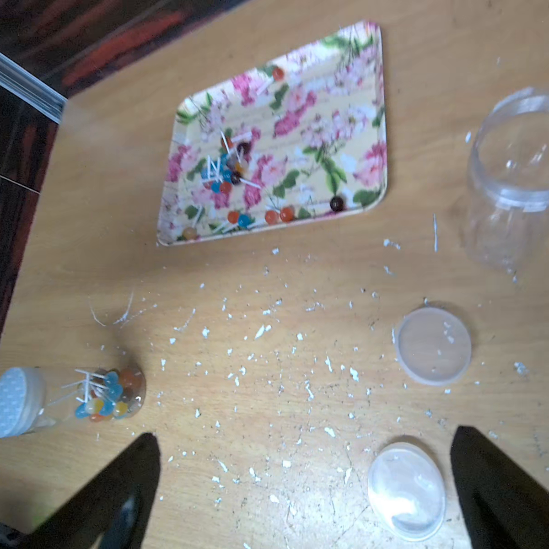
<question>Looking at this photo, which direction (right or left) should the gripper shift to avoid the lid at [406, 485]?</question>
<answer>left</answer>
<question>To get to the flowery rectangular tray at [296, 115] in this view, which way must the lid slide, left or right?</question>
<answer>left</answer>
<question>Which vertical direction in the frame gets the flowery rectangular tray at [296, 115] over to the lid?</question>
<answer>down</answer>
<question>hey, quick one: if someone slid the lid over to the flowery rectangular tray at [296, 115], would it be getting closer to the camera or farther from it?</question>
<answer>farther</answer>
